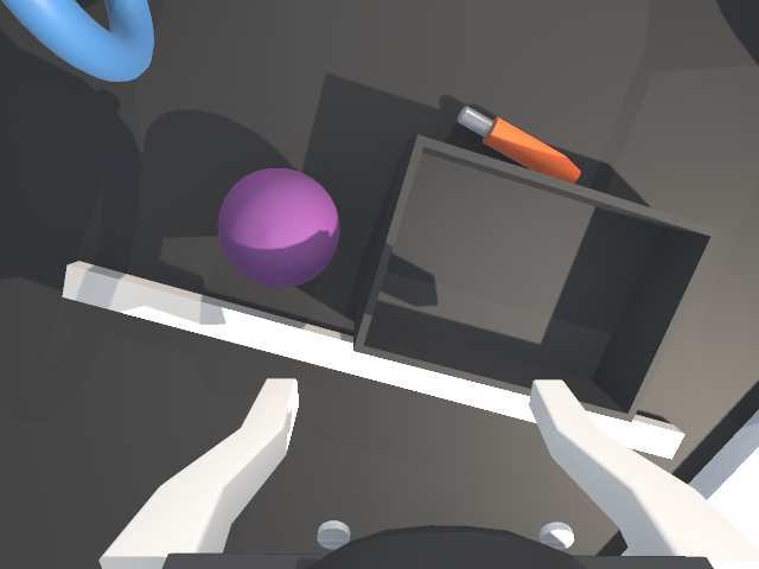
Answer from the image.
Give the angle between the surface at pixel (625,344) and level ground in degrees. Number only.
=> 90
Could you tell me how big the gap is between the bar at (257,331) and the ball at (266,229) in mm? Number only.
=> 18
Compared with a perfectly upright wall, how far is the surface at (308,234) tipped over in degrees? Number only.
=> 54
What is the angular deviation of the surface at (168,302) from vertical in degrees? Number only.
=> 90
